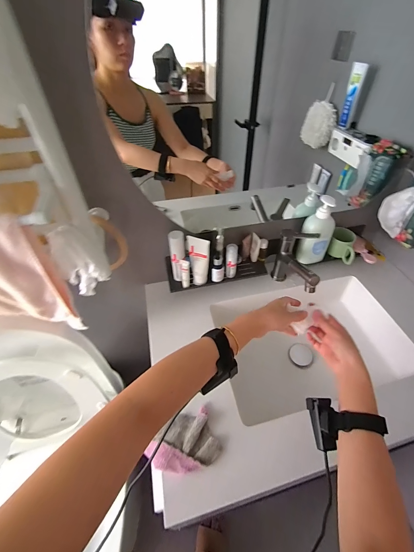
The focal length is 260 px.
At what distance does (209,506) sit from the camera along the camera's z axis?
508 mm

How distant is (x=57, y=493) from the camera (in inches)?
9.46

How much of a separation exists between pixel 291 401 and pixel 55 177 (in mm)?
681

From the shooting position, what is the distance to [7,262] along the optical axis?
41.4 centimetres

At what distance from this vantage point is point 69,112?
428mm

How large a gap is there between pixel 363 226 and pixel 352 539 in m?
0.85

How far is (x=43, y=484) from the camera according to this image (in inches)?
9.51

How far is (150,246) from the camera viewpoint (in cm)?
74.3

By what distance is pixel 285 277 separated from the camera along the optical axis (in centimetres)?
85.9

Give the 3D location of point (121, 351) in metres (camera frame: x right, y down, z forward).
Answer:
(-0.325, 0.284, 1.049)

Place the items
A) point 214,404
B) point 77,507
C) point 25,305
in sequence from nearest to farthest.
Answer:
1. point 77,507
2. point 25,305
3. point 214,404

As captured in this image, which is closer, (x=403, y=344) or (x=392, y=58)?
(x=403, y=344)

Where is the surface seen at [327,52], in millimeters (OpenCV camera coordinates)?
(577, -1067, 1119)

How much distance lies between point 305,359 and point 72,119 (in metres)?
0.84

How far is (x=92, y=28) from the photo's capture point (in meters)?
0.81

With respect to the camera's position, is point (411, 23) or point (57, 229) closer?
point (57, 229)

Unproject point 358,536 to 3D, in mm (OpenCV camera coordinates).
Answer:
(182, 306, 330)

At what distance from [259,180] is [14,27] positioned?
5.487ft

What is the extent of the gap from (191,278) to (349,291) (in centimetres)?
54.6

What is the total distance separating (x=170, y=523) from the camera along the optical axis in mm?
483

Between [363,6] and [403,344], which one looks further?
[363,6]

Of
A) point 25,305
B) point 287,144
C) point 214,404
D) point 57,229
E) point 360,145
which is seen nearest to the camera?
point 57,229
